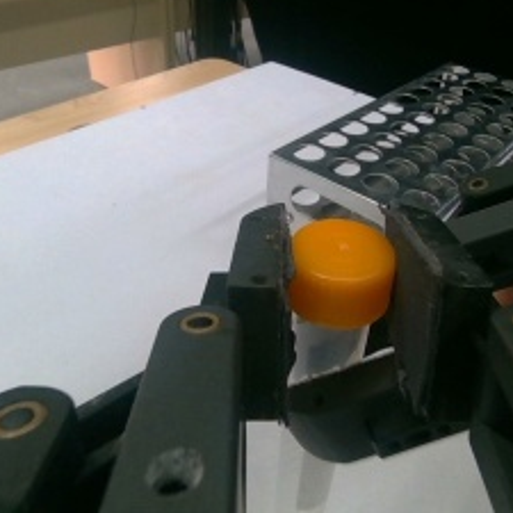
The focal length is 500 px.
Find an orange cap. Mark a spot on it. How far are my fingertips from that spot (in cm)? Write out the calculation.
Where the fingertips would meet: pixel (328, 247), depth ≈ 11.2 cm
Orange cap: pixel (340, 288), depth ≈ 10.0 cm
Forward = object depth - fingertip depth = 10.0 - 11.2 = -1.2 cm
Right of the fingertips ≈ 0.2 cm
Down from the fingertips ≈ 0.8 cm
Straight-line distance = √(forward² + right² + down²) = √((-1.2)² + 0.2² + 0.8²) = 1.5 cm
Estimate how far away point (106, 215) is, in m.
0.346
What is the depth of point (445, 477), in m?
0.216
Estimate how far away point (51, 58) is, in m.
1.508
